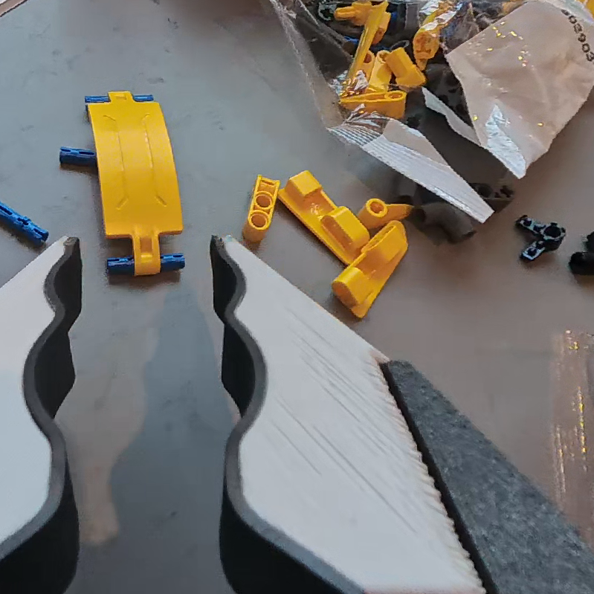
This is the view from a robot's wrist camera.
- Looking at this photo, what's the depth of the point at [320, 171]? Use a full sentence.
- Measured from the camera, the point at [320, 171] is 0.223 meters away.
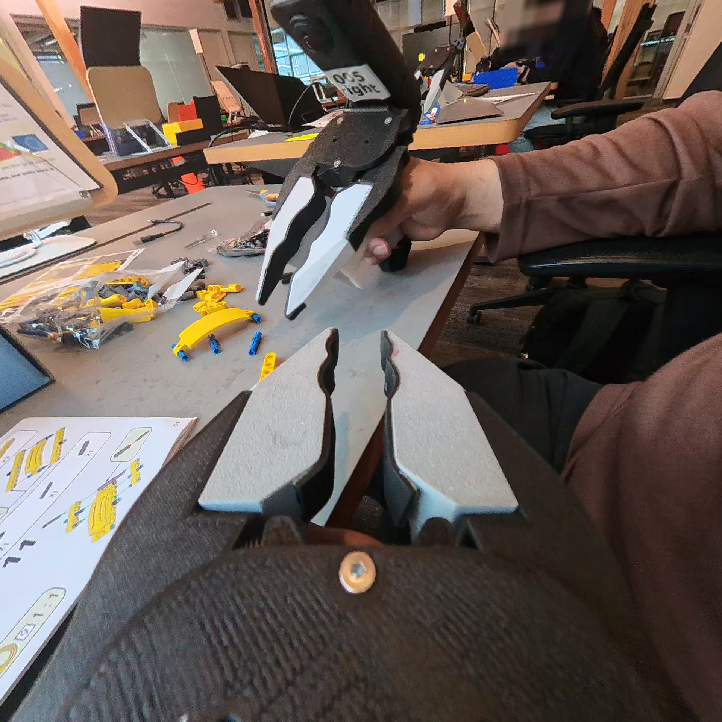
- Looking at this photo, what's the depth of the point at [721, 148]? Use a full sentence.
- Measured from the camera, the point at [721, 148] is 0.226 meters away.
